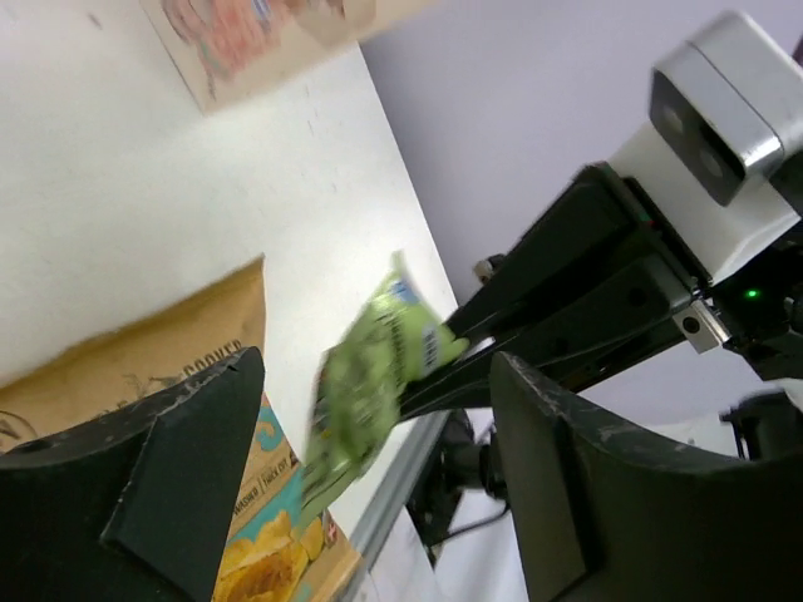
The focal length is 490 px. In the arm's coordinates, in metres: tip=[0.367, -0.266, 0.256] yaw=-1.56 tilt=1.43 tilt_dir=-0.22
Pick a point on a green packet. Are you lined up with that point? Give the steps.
Green packet: pixel (397, 344)
Going straight down, the gripper lands at: (18, 429)
Error right in the picture ≈ 0.021 m
Error up in the picture ≈ 0.013 m
Picture right, in the arm's axes = (cos(yaw), sin(yaw)) = (cos(-1.56), sin(-1.56)) = (0.011, -1.000)
Picture up, in the arm's axes = (-sin(yaw), cos(yaw)) = (1.000, 0.011)
Move = error right × picture right + error up × picture up = 0.021 × (0.011, -1.000) + 0.013 × (1.000, 0.011) = (0.013, -0.021) m
Goal = tip + move = (0.367, -0.266) + (0.013, -0.021) = (0.380, -0.287) m
Length of the move = √(0.013² + (-0.021)²) = 0.025 m
Lined up (within 0.02 m)? 0.025 ≥ 0.02, so no
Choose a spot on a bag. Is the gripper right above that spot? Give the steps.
Bag: pixel (232, 49)
Going straight down, the gripper lands at: (18, 429)
Error right in the picture ≈ 0.038 m
Error up in the picture ≈ 0.289 m
Picture right, in the arm's axes = (cos(yaw), sin(yaw)) = (cos(-1.56), sin(-1.56)) = (0.011, -1.000)
Picture up, in the arm's axes = (-sin(yaw), cos(yaw)) = (1.000, 0.011)
Move = error right × picture right + error up × picture up = 0.038 × (0.011, -1.000) + 0.289 × (1.000, 0.011) = (0.289, -0.035) m
Goal = tip + move = (0.367, -0.266) + (0.289, -0.035) = (0.656, -0.301) m
Length of the move = √(0.289² + (-0.035)²) = 0.291 m
Lined up (within 0.02 m)? 0.291 ≥ 0.02, so no
